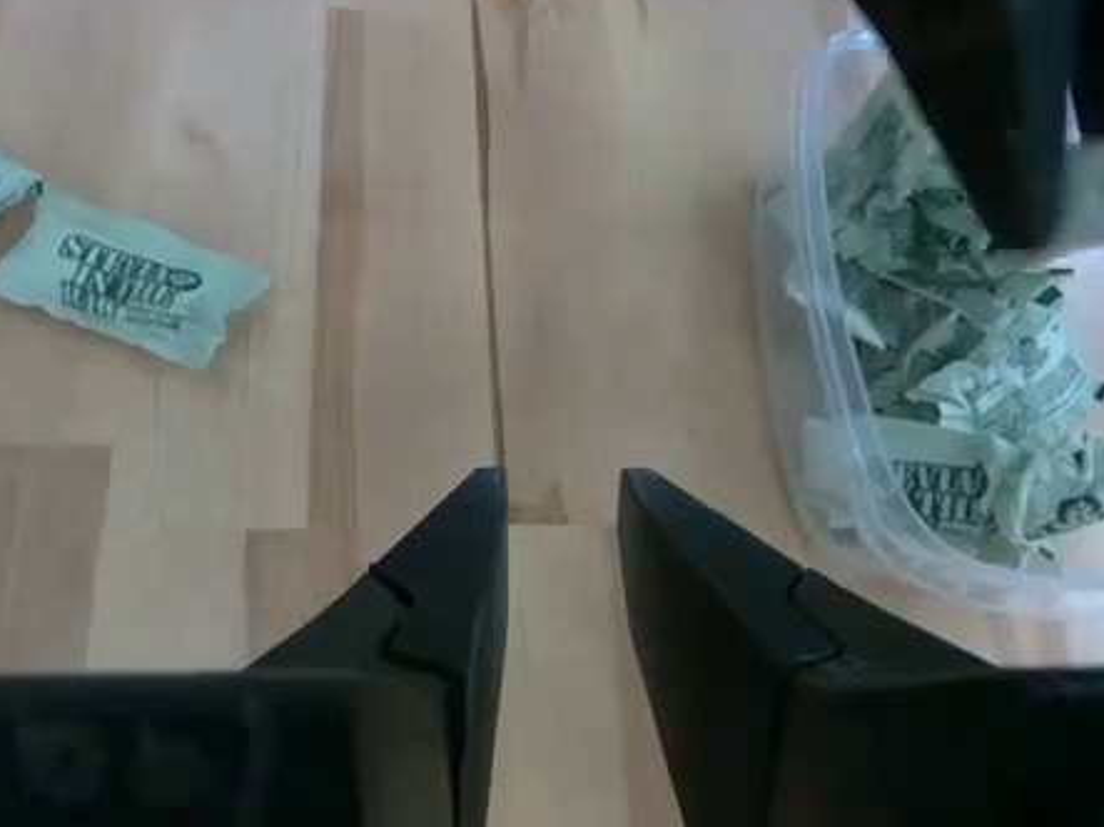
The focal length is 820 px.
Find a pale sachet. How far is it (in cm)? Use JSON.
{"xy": [105, 270], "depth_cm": 19.0}
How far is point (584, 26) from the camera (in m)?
0.255
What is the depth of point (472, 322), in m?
0.208
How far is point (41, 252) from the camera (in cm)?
18.8
